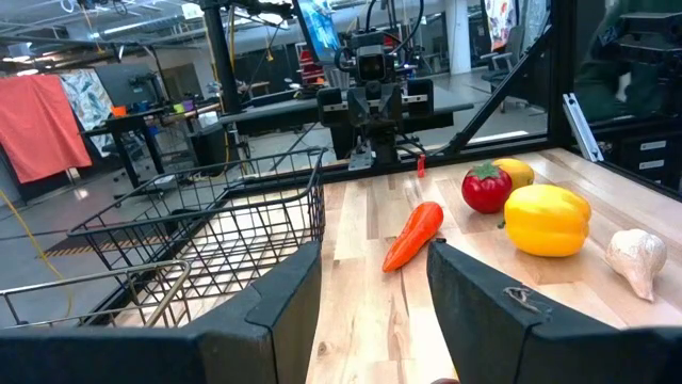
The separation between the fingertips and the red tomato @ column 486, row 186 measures 41.9cm.
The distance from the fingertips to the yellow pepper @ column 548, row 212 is 32.1cm.
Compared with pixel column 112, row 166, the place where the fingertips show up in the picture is lower.
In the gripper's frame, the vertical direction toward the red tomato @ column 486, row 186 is down.
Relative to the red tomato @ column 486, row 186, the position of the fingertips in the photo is lower.
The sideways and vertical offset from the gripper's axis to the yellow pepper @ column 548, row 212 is 20.2cm to the right and 8.4cm down.
